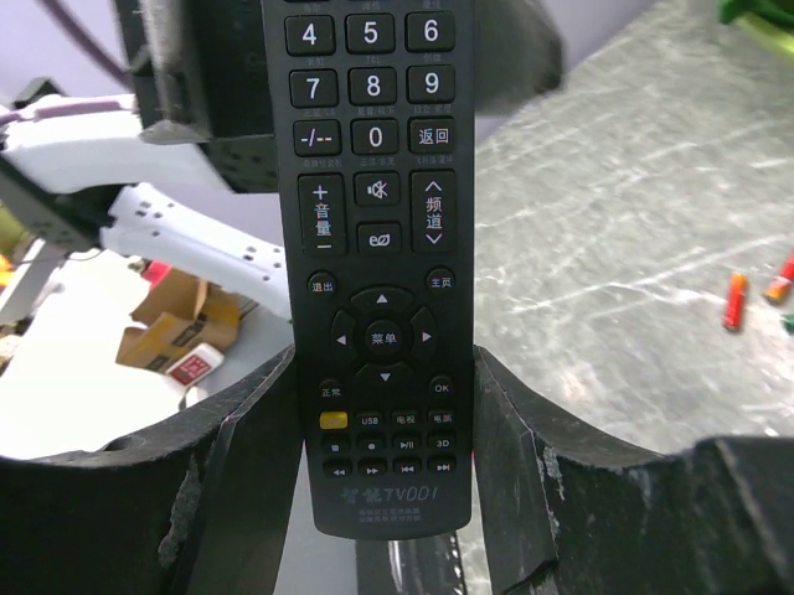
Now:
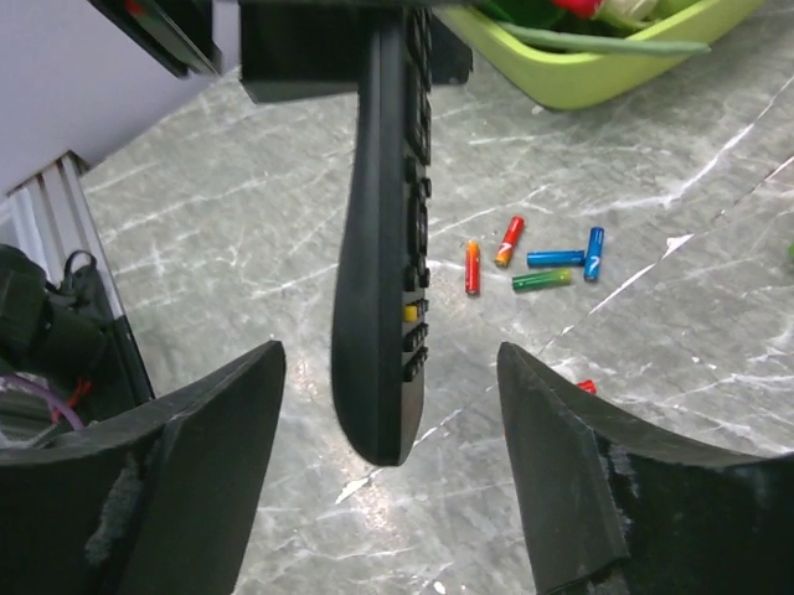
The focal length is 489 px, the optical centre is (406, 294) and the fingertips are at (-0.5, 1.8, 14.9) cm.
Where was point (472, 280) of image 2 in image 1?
[733, 315]
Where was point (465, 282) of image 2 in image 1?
[725, 316]
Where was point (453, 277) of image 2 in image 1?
[712, 309]
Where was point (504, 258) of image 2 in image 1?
[778, 294]
